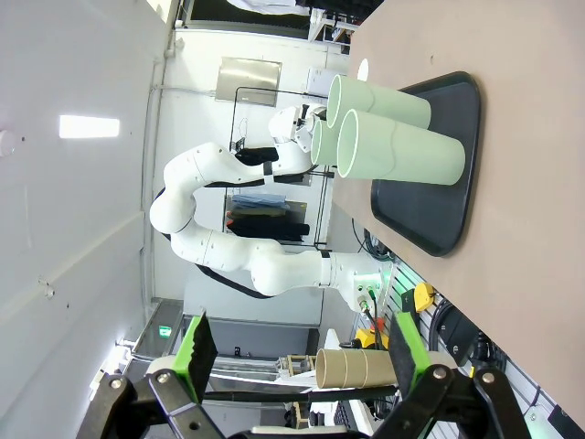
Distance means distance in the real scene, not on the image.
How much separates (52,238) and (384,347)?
244.9cm

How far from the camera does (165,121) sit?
402.2cm

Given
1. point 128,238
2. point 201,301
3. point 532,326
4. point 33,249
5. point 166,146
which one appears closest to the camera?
point 532,326

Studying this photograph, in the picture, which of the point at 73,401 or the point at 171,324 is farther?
the point at 171,324

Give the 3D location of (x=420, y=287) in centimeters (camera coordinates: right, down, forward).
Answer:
(28.4, 13.7, 71.7)

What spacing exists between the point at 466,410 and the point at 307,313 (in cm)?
463.5

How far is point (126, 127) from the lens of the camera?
320.0cm

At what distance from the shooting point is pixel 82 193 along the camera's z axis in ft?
8.16

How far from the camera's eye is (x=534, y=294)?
0.855 feet

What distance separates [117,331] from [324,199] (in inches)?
120.38

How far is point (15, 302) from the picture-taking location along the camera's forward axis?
5.226ft

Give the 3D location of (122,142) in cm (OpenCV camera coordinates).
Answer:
(-188.1, -92.0, 314.7)

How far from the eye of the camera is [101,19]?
2172 millimetres

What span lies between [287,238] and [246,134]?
1.43m

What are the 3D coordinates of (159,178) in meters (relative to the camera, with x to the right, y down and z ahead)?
(-1.828, -0.652, 4.124)

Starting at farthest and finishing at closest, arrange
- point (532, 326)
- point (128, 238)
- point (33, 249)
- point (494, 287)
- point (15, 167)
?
1. point (128, 238)
2. point (33, 249)
3. point (15, 167)
4. point (494, 287)
5. point (532, 326)

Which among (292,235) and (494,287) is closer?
(494,287)

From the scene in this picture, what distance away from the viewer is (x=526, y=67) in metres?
0.27

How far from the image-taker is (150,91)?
3.69m

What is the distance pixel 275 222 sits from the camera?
4.21m

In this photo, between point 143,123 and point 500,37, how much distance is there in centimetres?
410.9

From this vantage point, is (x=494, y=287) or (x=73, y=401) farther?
(x=73, y=401)

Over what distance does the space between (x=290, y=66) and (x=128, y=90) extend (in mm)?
2058
